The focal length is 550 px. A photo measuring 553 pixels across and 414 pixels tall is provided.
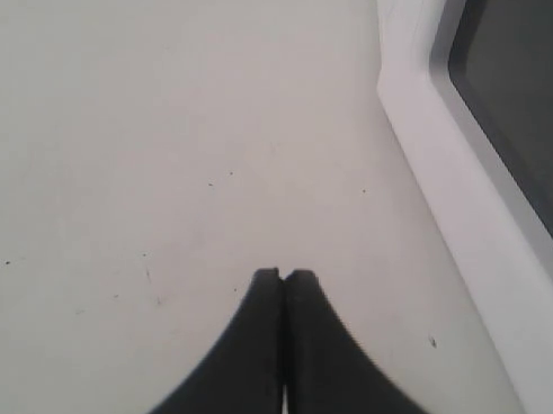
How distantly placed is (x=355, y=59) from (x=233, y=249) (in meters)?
0.214

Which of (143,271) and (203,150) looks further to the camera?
(203,150)

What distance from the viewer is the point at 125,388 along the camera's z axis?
234mm

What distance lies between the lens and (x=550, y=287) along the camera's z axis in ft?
0.665

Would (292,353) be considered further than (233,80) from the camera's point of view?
No

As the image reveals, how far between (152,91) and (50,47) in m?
0.096

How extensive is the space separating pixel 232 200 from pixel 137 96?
0.388ft

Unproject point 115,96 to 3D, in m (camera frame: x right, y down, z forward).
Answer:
(-0.109, -0.075, 0.373)

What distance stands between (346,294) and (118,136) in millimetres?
172

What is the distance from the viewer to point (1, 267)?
0.886 ft

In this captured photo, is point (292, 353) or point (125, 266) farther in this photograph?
point (125, 266)

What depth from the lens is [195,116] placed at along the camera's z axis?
36.4 centimetres

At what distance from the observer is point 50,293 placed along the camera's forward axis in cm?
26.2

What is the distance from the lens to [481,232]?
25.1 cm

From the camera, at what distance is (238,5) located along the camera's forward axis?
0.475 m

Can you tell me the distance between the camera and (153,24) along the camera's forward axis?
1.453ft

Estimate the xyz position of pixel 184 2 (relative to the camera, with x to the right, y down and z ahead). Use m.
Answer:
(-0.081, -0.178, 0.472)

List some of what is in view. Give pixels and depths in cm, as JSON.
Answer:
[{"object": "bare white table", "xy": [89, 142], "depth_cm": 33.8}]
